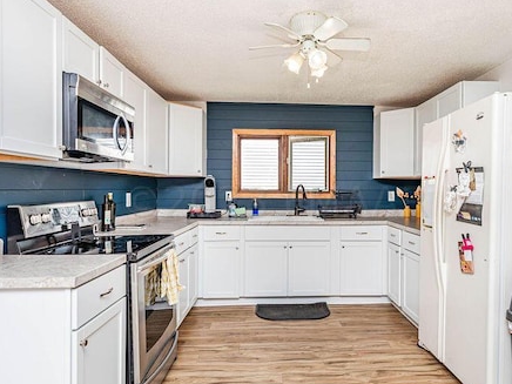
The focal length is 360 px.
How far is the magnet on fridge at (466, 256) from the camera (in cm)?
207.2
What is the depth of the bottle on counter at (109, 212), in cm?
289.6
